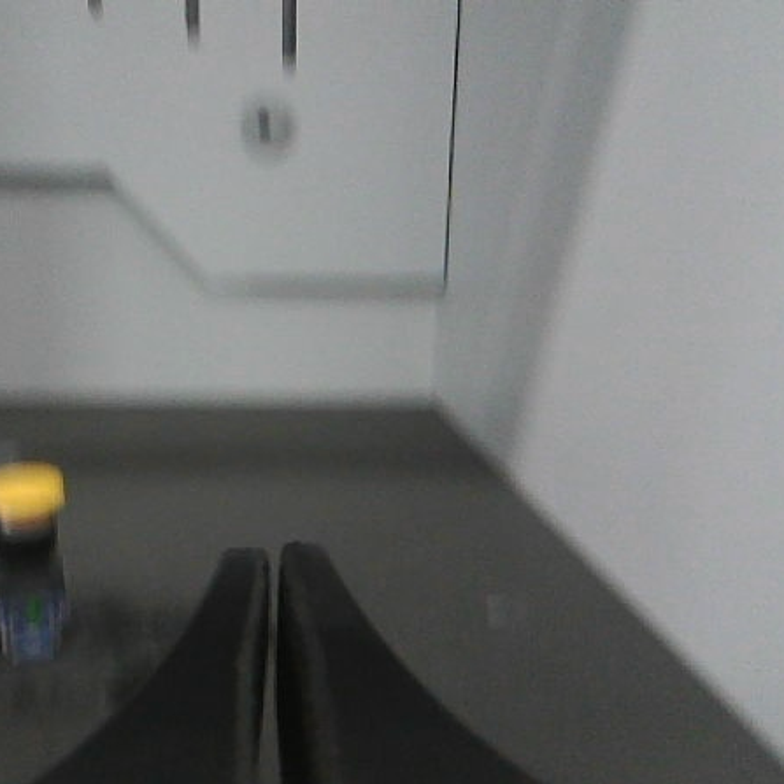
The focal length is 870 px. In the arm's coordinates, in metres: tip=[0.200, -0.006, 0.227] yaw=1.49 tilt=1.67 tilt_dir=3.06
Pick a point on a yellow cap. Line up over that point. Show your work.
Yellow cap: pixel (21, 490)
Spot straight below the gripper: below the picture
Gap right in the picture: about -0.115 m
Gap up in the picture: about 0.285 m
Picture right, in the arm's axes = (cos(yaw), sin(yaw)) = (cos(1.49), sin(1.49)) = (0.081, 0.997)
Picture up, in the arm's axes = (-sin(yaw), cos(yaw)) = (-0.997, 0.081)
Move = gap right * picture right + gap up * picture up = -0.115 * (0.081, 0.997) + 0.285 * (-0.997, 0.081) = (-0.293, -0.092) m
New position = tip + move = (0.200, -0.006) + (-0.293, -0.092) = (-0.093, -0.098) m
Length of the move = sqrt((-0.293)^2 + (-0.092)^2) = 0.307 m
Lined up before moving (within 0.02 m)? 0.307 >= 0.02, so no
